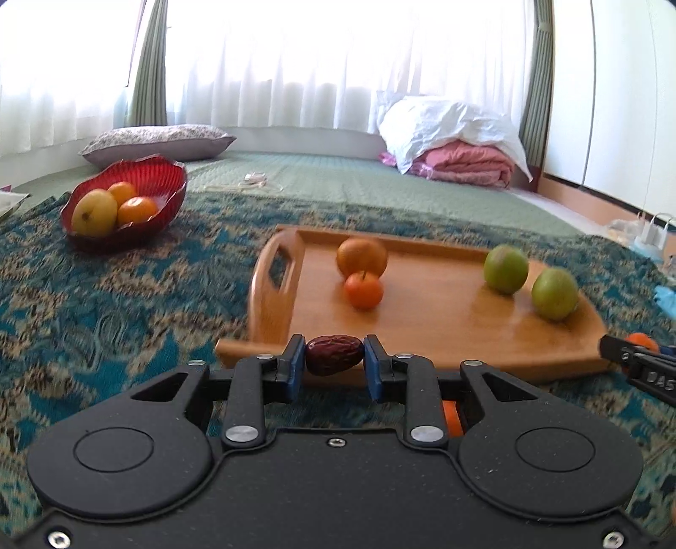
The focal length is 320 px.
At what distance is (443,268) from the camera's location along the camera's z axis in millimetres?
390

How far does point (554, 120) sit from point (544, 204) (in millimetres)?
603

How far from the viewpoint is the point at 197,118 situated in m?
1.490

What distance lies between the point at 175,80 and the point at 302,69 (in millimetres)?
717

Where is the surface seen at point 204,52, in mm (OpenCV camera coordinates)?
(-711, -1160, 1315)

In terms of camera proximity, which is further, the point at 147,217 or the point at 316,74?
the point at 316,74

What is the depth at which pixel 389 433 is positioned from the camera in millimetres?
62

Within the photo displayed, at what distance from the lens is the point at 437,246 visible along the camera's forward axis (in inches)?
16.62

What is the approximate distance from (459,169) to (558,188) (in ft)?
2.167

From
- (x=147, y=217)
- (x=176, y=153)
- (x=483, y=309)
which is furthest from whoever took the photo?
(x=176, y=153)

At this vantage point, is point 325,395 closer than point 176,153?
Yes

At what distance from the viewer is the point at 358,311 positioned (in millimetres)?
282

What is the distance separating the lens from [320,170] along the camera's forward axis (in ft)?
3.691

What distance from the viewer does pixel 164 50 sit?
46.89 inches

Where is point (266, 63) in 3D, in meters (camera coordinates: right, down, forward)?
(-0.362, -1.060, 1.386)

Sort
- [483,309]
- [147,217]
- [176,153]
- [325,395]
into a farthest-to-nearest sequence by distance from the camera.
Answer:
[176,153]
[147,217]
[483,309]
[325,395]

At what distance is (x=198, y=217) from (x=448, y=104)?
4.286 feet

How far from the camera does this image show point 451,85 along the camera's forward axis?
1470 millimetres

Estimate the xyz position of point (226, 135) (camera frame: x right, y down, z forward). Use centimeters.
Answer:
(-46.8, -56.0, 121.7)

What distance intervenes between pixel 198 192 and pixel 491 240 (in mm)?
604

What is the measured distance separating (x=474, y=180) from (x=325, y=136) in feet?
2.637

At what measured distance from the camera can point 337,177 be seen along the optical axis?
1017 mm

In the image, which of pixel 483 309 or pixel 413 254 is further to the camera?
pixel 413 254
